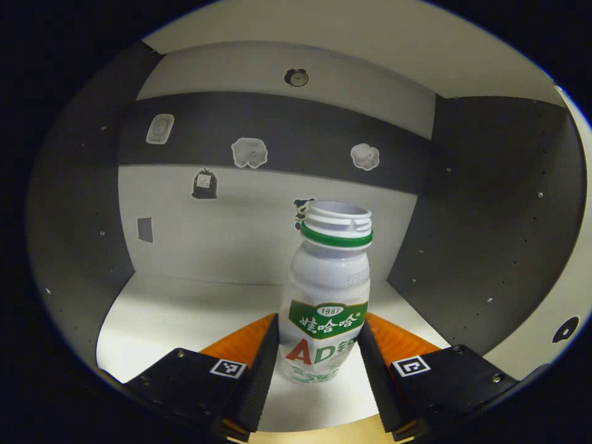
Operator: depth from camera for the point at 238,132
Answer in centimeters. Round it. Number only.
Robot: 22
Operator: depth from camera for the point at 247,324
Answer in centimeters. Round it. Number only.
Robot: 22
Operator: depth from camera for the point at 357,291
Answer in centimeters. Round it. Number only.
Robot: 9
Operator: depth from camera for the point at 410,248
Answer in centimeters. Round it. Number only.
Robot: 30
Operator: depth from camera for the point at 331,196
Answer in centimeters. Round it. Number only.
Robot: 27
